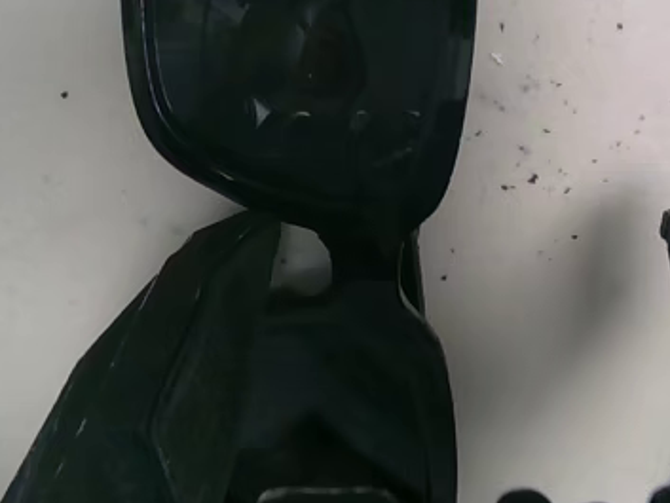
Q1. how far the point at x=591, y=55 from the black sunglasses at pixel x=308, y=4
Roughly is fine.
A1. around 5 cm

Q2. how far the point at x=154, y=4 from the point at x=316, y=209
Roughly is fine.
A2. around 4 cm

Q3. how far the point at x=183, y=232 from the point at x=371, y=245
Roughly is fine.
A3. around 3 cm

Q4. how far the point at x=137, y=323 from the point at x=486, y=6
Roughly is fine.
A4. around 7 cm

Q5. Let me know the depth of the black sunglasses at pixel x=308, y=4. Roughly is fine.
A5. around 10 cm

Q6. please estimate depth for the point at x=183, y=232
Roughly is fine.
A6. around 13 cm

